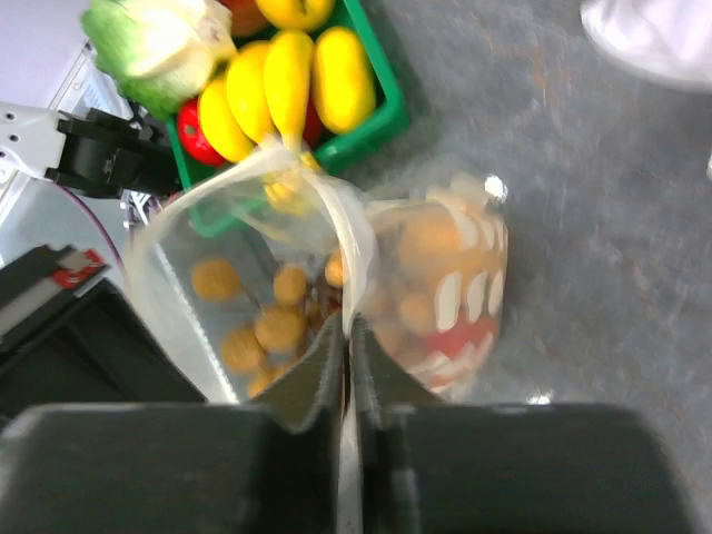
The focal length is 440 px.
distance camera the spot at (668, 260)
The depth is 30.3 cm.
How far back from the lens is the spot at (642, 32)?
Depth: 29.1 cm.
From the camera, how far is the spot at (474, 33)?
It's roughly 37.6 cm from the lens.
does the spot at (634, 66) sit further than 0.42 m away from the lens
no
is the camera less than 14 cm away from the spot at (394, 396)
yes
